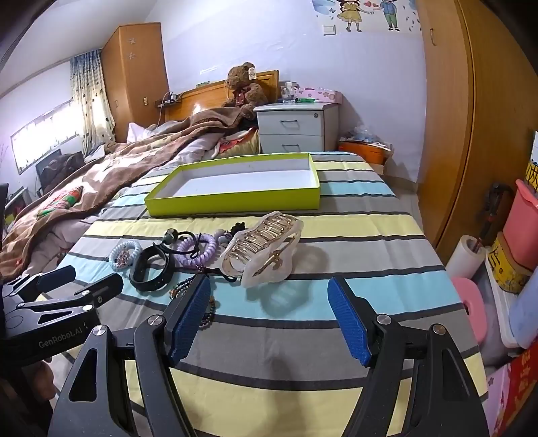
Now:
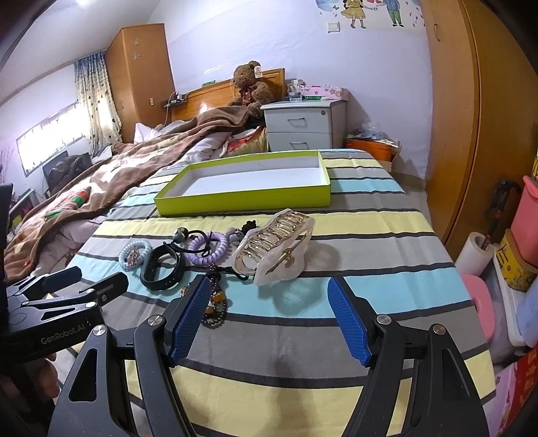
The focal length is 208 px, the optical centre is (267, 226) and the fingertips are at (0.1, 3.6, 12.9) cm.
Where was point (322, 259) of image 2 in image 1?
[310, 261]
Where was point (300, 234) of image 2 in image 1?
[288, 236]
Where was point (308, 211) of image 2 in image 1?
[297, 214]
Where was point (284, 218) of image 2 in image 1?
[273, 220]
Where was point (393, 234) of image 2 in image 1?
[383, 237]
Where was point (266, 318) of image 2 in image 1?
[253, 320]
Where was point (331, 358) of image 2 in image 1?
[318, 361]
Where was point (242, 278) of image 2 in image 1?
[230, 280]
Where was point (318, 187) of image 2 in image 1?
[308, 189]
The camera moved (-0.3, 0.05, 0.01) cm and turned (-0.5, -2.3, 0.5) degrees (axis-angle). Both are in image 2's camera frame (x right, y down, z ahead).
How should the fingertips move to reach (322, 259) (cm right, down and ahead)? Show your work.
Same point in image 1: (310, 261)
Lens distortion: small
Without the rotation = (310, 261) rotated by (0.5, 2.3, -0.5) degrees = (319, 259)
Disparity in x = 319 - 322 = -3 px, too small to triangulate
Estimated depth ≈ 20.3 cm
Right of the camera ≈ 5.5 cm
Down from the camera ≈ 3.3 cm
Offset = (right, down, depth) - fingertips = (5.5, 3.3, 20.3) - (0.1, 3.6, 12.9) = (5.4, -0.3, 7.4) cm
Between the fingers? no
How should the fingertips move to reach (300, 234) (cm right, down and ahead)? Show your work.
Same point in image 1: (288, 236)
Lens distortion: small
Without the rotation = (288, 236) rotated by (0.5, 2.3, -0.5) degrees = (297, 234)
Disparity in x = 297 - 300 = -3 px, too small to triangulate
Estimated depth ≈ 18.2 cm
Right of the camera = (x - centre x) · depth / focal length = (300 - 267) · 18.2 / 208 = 2.9 cm
Down from the camera = (y - centre y) · depth / focal length = (234 - 226) · 18.2 / 208 = 0.7 cm
Offset = (right, down, depth) - fingertips = (2.9, 0.7, 18.2) - (0.1, 3.6, 12.9) = (2.8, -2.9, 5.3) cm
Between the fingers? no
